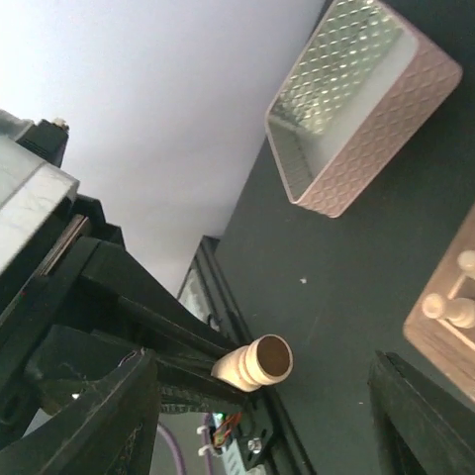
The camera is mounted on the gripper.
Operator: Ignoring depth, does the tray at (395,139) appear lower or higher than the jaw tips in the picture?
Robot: higher
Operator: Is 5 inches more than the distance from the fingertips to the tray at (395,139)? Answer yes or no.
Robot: no
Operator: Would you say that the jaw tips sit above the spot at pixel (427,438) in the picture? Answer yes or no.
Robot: yes
